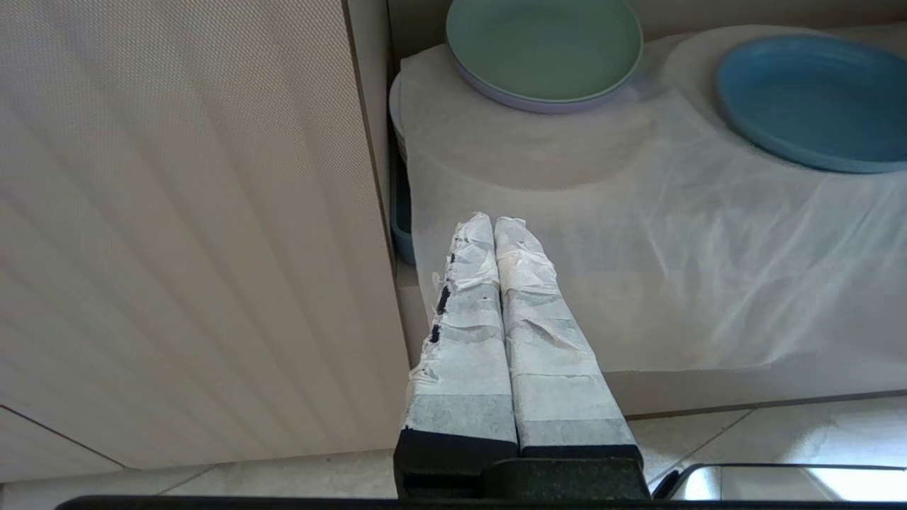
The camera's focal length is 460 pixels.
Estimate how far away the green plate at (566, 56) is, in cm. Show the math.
True size ≈ 18.6 cm
Edges: (453, 56), (640, 56)
Size in pixels = 640 - 453 = 187 px
Distance from the camera = focal length · true size / size in pixels = 460 · 18.6 / 187 = 45.8 cm
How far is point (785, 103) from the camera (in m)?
0.445
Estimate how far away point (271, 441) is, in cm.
58.2
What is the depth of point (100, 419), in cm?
50.2
